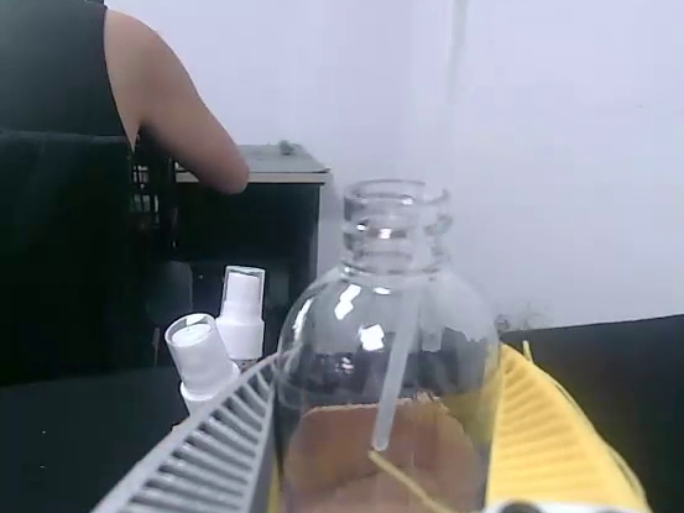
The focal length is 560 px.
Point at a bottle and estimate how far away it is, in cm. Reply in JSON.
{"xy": [389, 380], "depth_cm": 9.5}
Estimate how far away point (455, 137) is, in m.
1.40
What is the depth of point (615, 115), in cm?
90.4
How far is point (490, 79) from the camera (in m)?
1.24
